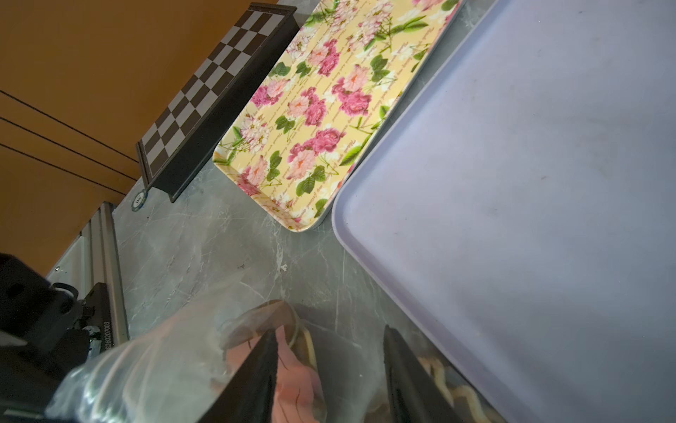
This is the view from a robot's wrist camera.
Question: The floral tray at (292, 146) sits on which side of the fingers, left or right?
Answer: Left.

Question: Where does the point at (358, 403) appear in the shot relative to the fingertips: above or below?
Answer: Below.

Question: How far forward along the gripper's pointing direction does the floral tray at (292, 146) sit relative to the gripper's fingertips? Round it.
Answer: Around 21 centimetres.

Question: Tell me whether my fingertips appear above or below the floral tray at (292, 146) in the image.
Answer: Below.

